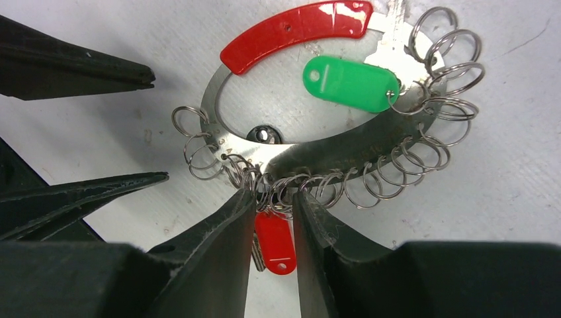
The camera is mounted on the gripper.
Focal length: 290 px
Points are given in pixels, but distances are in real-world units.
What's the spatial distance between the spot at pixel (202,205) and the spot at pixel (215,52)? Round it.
0.10 meters

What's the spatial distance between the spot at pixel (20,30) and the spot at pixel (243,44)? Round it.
0.09 meters

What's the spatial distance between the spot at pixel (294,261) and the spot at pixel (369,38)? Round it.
0.14 meters

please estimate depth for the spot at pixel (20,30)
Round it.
0.11 meters

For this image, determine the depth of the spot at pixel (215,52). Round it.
0.16 meters

